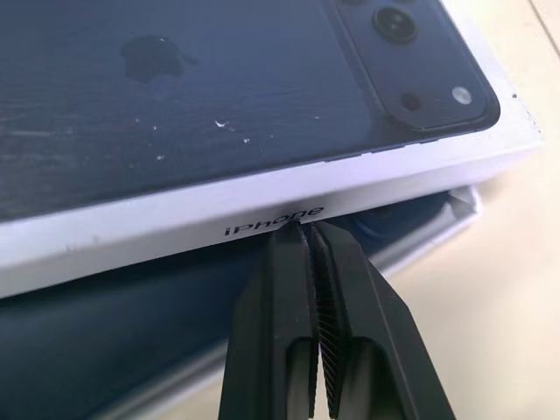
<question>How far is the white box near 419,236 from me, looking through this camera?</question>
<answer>131 mm</answer>
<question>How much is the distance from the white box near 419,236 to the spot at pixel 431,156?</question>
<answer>41 mm</answer>
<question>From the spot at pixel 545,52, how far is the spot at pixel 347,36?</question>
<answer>176 mm</answer>
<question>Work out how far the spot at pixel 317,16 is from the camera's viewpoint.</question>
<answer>109 mm</answer>
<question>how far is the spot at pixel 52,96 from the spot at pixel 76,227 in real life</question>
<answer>34 mm</answer>
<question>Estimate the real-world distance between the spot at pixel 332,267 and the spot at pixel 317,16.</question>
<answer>82 mm</answer>
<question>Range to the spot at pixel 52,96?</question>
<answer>81 mm</answer>
